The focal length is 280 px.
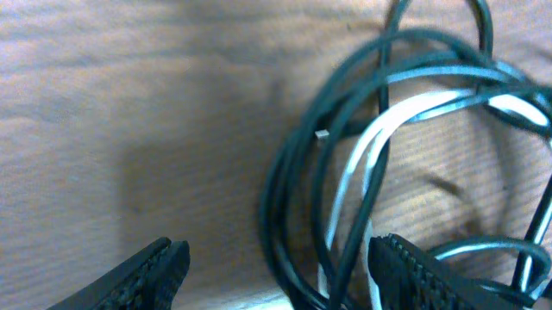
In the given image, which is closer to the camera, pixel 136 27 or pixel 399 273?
pixel 399 273

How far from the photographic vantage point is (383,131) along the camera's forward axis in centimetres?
11.3

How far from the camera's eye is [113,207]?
11.1cm

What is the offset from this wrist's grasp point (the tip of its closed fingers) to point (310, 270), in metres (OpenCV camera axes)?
(0.014, 0.015, 0.022)

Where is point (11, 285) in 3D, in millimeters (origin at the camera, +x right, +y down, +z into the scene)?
(-100, 49, 104)

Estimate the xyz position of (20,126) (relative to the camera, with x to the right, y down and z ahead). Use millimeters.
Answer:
(-104, -12, 111)

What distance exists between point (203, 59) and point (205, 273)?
91 mm

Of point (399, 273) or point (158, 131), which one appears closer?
point (399, 273)

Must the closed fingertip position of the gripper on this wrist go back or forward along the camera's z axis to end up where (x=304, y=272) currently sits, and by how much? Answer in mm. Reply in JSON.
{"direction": "forward", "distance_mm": 22}

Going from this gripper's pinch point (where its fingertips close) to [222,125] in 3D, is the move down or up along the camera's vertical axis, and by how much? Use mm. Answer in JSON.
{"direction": "up", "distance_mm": 47}

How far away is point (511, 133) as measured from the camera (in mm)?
137

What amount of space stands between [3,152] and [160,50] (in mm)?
74

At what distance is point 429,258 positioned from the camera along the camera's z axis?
0.074 meters

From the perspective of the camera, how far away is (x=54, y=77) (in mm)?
115

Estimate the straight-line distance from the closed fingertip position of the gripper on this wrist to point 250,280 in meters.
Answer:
0.028

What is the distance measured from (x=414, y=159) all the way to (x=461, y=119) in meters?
0.033

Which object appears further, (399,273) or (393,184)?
(393,184)

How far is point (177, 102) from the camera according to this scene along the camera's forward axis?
0.120 meters

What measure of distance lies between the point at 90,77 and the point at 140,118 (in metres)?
0.027

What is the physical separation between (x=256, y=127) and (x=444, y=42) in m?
0.102

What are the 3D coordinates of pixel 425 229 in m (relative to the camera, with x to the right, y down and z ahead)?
(0.066, 0.034, 0.126)

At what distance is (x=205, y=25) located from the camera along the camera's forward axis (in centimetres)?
12.6

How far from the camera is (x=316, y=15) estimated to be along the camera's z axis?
0.133 meters

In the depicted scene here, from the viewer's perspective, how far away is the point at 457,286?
60mm

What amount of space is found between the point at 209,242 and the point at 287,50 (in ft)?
0.300
